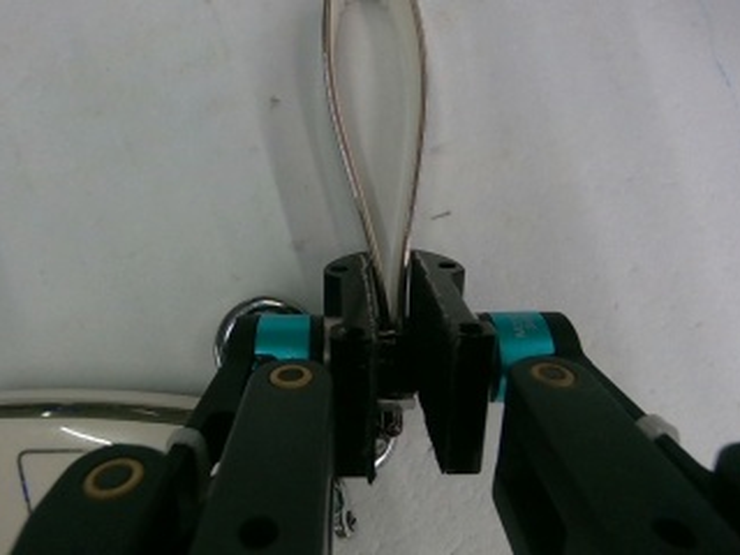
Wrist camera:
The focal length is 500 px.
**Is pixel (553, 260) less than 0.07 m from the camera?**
No

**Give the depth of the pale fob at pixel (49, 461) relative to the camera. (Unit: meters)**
0.098 m

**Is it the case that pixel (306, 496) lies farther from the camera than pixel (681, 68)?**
No

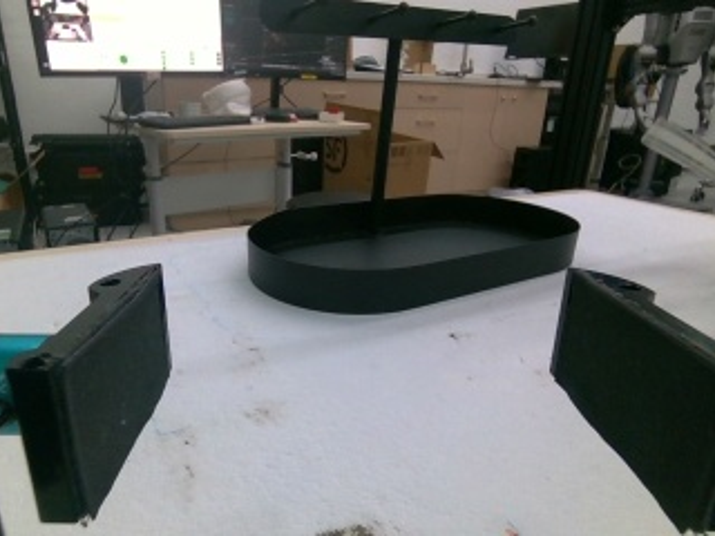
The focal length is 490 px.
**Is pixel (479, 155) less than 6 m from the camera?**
Yes

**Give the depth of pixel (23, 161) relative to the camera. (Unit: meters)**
2.185 m

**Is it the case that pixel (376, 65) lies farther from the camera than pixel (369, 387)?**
Yes

